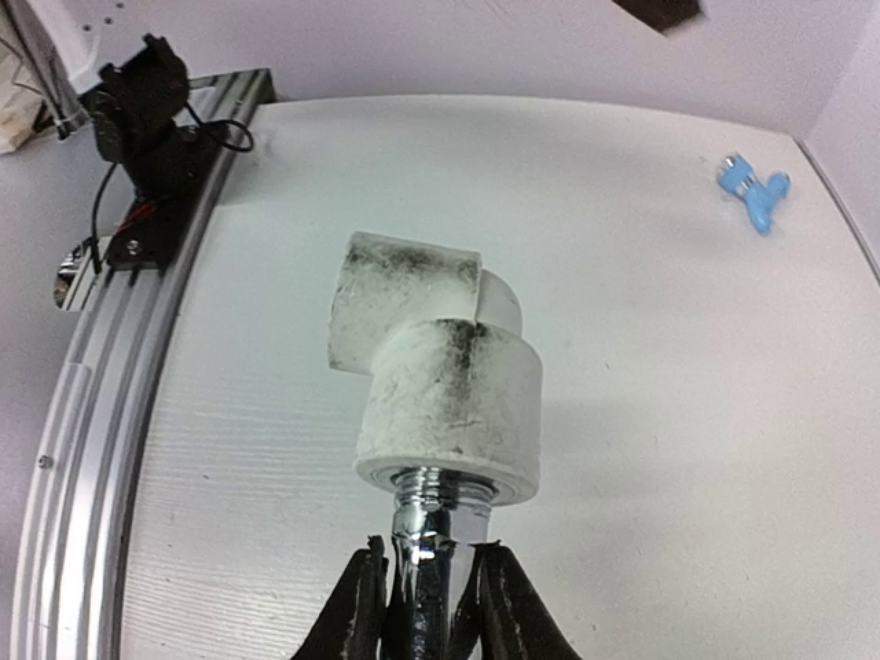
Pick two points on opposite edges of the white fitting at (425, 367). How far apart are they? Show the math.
Actual span ≈ 4.4 cm
Edges: (331, 365), (541, 371)
Apparent span = √((541 − 331)² + (371 − 365)²) = 210 px
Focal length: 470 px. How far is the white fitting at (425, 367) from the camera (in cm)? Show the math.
Distance = focal length × actual span / apparent span = 470 × 4.4 / 210 = 9.8 cm
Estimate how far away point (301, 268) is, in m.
0.367
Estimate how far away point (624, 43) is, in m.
0.438
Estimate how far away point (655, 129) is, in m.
0.468
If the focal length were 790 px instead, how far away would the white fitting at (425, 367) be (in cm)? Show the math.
Distance = focal length × actual span / apparent span = 790 × 4.4 / 210 = 16.6 cm
